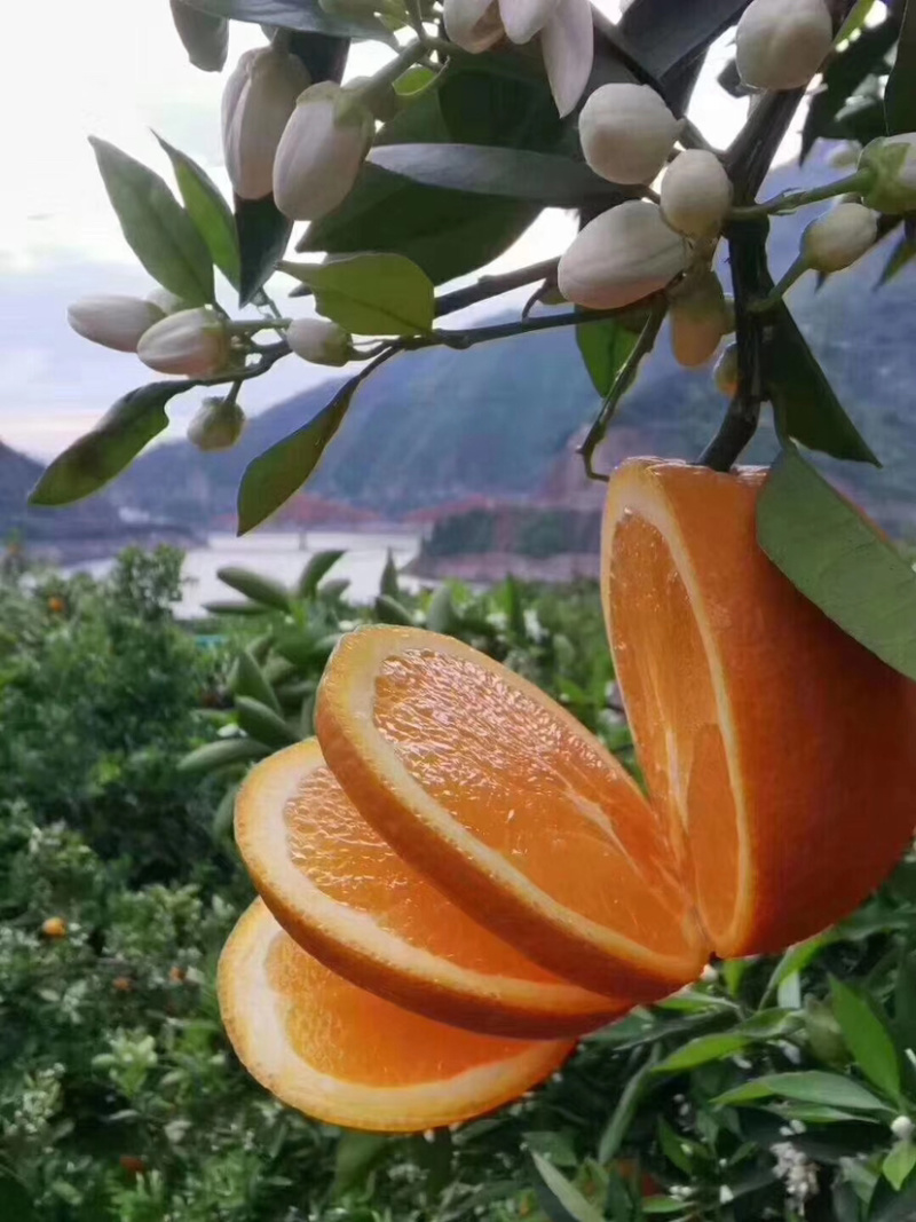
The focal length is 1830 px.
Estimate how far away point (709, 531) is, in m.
0.277
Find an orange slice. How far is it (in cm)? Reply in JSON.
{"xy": [389, 912], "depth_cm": 30.9}
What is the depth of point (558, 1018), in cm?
29.8
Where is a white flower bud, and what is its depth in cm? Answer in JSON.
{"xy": [258, 116], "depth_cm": 27.0}
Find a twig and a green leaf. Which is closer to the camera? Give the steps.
Twig: at (621, 387), depth ≈ 29.7 cm
Green leaf: at (500, 174), depth ≈ 24.9 cm
Compare the depths: 24.9 < 29.7
Closer: green leaf
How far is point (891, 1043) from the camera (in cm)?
32.2
